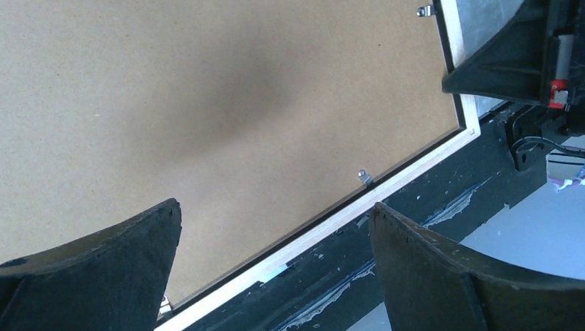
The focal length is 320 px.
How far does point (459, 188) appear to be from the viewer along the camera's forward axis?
0.35 metres

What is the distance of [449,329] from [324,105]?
209 mm

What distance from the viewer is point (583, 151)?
383 mm

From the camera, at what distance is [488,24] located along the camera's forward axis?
1.011ft

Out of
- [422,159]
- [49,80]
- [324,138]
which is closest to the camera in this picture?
[49,80]

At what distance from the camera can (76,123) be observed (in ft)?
0.67

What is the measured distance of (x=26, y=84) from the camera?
0.618ft

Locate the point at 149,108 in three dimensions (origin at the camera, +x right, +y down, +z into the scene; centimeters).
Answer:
(-9.7, -3.9, 21.7)

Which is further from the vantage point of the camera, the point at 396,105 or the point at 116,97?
the point at 396,105

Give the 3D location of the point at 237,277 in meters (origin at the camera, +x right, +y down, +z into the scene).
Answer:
(-0.045, 0.093, 0.265)

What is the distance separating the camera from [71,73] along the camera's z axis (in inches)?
7.68

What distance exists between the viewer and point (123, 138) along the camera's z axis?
21.5 cm

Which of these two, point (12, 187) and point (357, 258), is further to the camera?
point (357, 258)

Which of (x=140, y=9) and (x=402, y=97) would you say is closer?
(x=140, y=9)

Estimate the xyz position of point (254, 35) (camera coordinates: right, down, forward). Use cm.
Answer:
(-2.8, -9.4, 23.1)

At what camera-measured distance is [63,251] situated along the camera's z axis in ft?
0.28

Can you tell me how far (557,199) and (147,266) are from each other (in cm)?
50.4

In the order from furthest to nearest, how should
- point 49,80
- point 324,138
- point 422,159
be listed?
point 422,159 > point 324,138 > point 49,80

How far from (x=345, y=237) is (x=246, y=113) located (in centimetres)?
15.2

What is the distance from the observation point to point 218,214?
0.837ft

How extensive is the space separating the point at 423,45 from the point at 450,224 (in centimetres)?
19.3

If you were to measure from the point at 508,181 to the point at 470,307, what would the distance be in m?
0.37

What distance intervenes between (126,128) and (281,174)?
0.12 metres
